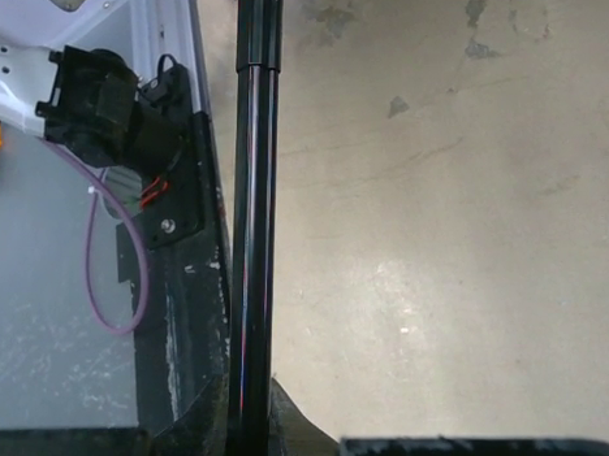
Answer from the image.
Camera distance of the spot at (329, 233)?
45.5 centimetres
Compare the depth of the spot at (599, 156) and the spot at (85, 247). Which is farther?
The spot at (85, 247)
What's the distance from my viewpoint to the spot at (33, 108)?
43.4 centimetres
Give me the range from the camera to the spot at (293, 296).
45.7 centimetres
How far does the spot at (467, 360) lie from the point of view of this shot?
37.3 centimetres
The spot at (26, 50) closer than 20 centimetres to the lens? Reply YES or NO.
NO
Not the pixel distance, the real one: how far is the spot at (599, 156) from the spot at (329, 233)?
19.2 centimetres
